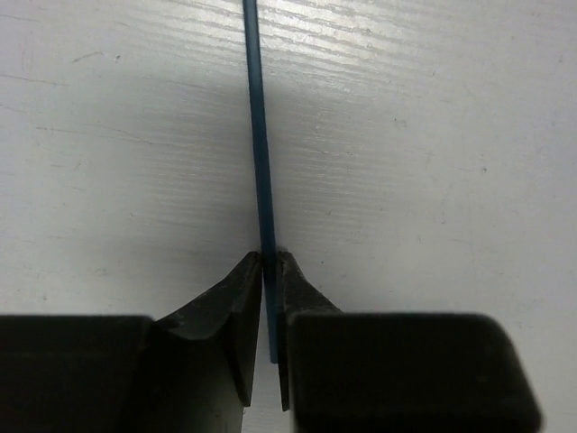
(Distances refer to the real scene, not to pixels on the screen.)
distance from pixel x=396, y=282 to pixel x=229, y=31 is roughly 12.2 cm
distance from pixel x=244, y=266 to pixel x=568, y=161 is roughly 13.7 cm
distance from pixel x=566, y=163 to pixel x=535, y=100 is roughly 3.2 cm
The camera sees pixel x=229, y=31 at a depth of 11.9 cm.
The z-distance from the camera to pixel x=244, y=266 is 13.2 cm.
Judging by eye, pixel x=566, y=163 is 14.3 cm from the camera.
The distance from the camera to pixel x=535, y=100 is 13.3 cm.
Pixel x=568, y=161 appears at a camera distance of 14.3 cm.
